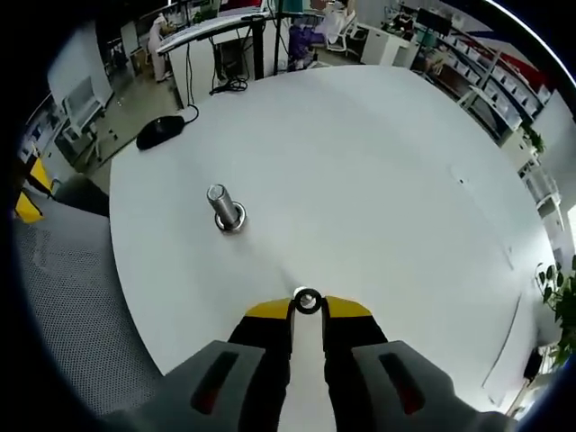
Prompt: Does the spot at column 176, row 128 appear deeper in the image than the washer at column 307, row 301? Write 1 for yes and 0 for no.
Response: 1

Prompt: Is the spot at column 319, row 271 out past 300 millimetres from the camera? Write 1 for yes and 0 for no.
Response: 0

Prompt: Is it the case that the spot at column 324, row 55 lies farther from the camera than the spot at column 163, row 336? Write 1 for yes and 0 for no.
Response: 1

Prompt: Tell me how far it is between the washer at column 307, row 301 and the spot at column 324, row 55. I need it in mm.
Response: around 3495 millimetres

